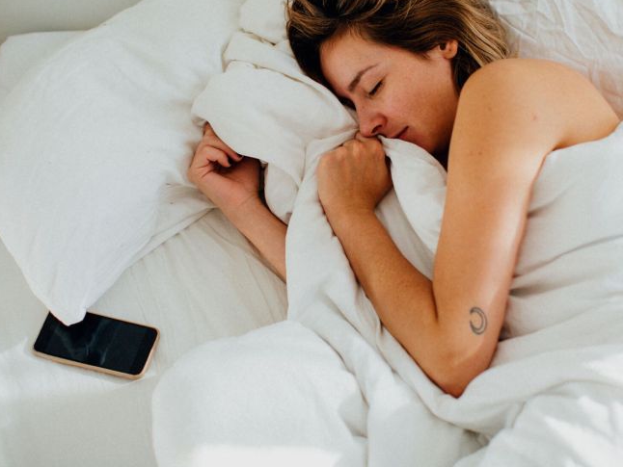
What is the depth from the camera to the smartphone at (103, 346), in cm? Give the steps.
Opposite edges: (40, 328), (151, 356)
Physical size across the line of sight ~ 17.8 cm
Size in pixels = sqrt((151 - 40)**2 + (356 - 328)**2) = 114 px
Focal length ~ 560 px
Distance from the camera = focal length * physical size / size in pixels = 560 * 17.8 / 114 = 87.4 cm
